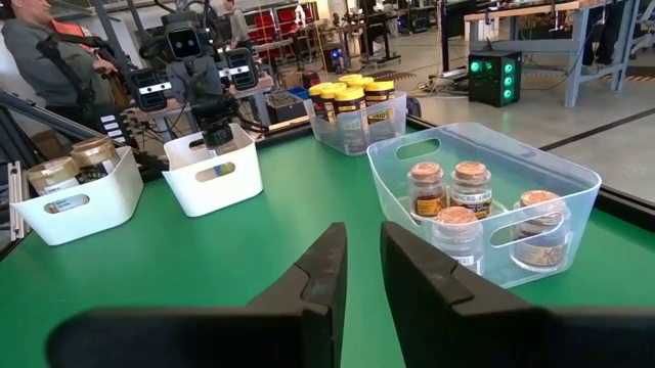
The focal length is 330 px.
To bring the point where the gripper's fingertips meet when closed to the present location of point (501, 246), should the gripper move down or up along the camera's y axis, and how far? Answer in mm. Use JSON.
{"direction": "down", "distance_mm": 30}

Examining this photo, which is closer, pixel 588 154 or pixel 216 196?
pixel 216 196

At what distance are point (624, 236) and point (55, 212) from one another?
730mm

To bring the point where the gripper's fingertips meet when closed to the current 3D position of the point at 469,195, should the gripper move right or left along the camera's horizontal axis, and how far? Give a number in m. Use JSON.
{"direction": "right", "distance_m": 0.139}

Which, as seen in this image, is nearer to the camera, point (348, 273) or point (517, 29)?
point (348, 273)

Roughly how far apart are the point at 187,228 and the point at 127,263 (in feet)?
0.30

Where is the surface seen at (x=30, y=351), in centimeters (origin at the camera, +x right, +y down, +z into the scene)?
(-29.7, 16.5, 33.1)

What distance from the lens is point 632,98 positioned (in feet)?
8.80

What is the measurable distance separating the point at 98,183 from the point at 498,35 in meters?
4.16

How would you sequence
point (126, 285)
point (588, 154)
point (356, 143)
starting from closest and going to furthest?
point (126, 285) → point (356, 143) → point (588, 154)

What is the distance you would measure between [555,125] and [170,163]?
2824 millimetres

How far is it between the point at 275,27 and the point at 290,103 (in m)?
1.37

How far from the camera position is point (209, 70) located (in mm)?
512

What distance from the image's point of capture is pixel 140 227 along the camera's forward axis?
53.4 cm

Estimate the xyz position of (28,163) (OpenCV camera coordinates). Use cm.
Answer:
(-58.4, -4.5, 64.4)

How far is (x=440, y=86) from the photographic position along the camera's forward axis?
3998 mm

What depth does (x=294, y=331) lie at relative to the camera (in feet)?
0.11

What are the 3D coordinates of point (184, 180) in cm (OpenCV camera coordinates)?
(-21.1, -0.8, 49.3)

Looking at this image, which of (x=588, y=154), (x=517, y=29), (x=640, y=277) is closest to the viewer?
(x=640, y=277)

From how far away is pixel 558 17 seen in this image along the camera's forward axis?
3064mm

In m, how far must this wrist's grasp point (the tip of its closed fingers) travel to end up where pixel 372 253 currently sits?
0.27

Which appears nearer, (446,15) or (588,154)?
(588,154)

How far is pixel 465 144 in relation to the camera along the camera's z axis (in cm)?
41.0

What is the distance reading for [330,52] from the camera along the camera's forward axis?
430.4cm

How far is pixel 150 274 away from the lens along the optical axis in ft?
1.34

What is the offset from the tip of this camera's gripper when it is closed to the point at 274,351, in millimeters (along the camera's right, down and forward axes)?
(-16, -1, -73)
